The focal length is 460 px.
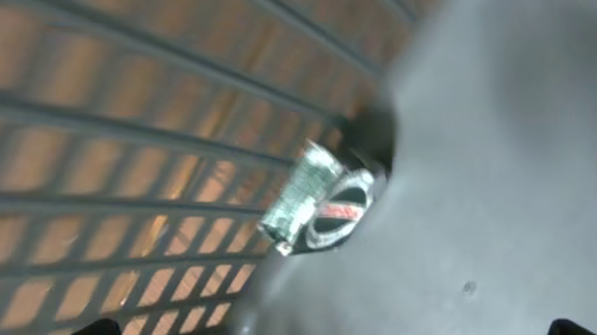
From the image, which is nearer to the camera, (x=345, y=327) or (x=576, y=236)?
(x=576, y=236)

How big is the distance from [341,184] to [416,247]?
0.219 feet

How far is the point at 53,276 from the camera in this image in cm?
20.0

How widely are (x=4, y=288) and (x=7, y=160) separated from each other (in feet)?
0.202

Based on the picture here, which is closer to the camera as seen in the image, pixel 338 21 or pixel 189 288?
pixel 338 21

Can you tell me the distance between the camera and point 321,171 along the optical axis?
24.4 centimetres

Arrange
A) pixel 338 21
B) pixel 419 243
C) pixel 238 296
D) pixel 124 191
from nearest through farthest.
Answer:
pixel 124 191, pixel 338 21, pixel 419 243, pixel 238 296

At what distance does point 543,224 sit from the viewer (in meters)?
0.237

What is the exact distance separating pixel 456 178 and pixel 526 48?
3.25 inches

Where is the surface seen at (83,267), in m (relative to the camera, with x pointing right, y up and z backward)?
(-0.096, -0.045, -0.209)

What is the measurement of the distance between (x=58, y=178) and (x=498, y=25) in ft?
0.779

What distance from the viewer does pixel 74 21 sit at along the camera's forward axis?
14.6cm

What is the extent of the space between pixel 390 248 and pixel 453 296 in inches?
1.85

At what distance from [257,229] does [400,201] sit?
91 millimetres

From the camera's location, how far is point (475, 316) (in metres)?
0.251

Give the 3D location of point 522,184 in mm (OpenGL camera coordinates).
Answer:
(124, -9, -244)

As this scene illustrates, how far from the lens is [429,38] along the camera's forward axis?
27.6 centimetres

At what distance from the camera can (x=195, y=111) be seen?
0.199m

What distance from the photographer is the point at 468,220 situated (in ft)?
0.845

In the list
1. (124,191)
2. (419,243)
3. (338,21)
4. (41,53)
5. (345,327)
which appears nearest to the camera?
(41,53)

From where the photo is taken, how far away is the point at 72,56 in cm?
15.1

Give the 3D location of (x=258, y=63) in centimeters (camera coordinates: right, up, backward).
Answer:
(-1.7, 4.6, -20.7)

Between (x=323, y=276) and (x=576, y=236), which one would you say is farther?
(x=323, y=276)
